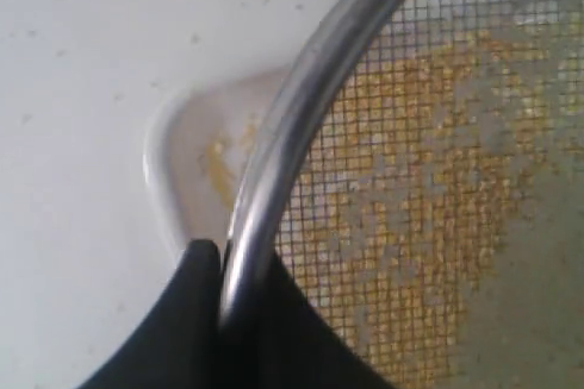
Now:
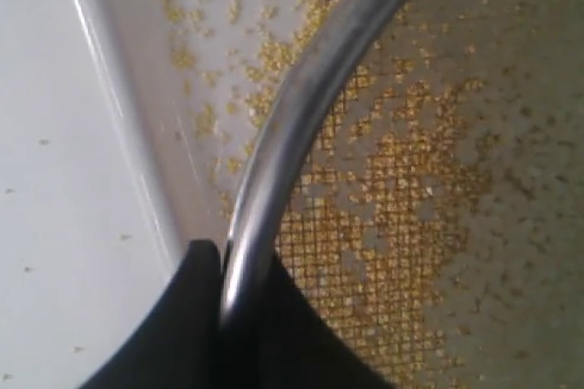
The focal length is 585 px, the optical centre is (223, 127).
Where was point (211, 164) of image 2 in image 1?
hidden
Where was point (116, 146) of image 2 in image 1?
hidden
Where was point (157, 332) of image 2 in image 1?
on the gripper
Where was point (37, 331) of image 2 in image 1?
out of view
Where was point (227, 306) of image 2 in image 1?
on the gripper
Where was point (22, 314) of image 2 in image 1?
out of view
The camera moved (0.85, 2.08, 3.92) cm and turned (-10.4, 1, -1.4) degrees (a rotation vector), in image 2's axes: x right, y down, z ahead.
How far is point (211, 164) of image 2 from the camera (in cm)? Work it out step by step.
Match in image 1: hidden, so can't triangulate
Depth by eye ≈ 17.3 cm
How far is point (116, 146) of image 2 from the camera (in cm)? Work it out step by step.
Match in image 1: hidden, so can't triangulate
Depth by eye ≈ 17.2 cm
